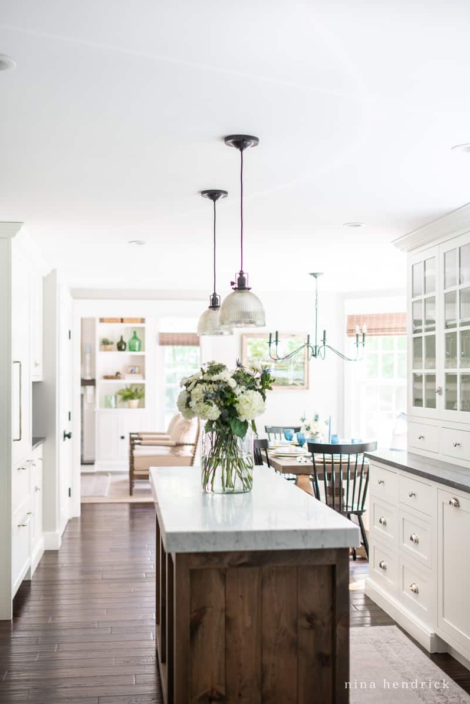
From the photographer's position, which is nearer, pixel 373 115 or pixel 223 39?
pixel 223 39

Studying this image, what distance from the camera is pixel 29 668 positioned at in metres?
3.51

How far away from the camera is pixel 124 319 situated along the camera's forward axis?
10742mm

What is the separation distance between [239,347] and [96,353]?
2.65 m

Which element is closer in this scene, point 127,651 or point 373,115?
point 373,115

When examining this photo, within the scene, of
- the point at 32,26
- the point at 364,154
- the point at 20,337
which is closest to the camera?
the point at 32,26

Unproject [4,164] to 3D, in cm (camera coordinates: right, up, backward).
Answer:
(-107, 88, -327)

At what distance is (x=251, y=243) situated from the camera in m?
5.43

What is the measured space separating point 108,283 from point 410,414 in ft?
13.9

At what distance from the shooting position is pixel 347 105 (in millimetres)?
2518

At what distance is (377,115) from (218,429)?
1.40m

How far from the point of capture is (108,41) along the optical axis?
2.04 metres

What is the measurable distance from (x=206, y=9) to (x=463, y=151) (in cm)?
158

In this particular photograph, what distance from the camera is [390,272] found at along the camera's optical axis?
7.23 metres

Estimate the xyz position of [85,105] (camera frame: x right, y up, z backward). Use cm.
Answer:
(-55, 90, -255)

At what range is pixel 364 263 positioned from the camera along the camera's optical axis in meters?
6.61

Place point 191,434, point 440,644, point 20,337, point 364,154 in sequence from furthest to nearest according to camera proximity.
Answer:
point 191,434 → point 20,337 → point 440,644 → point 364,154

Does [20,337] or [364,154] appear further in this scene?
[20,337]

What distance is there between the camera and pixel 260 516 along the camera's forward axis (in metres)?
2.56

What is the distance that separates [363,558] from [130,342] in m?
6.00

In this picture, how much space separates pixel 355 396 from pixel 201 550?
682 cm

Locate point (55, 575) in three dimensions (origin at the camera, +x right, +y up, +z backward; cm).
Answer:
(-133, -165, -516)

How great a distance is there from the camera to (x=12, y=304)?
432cm
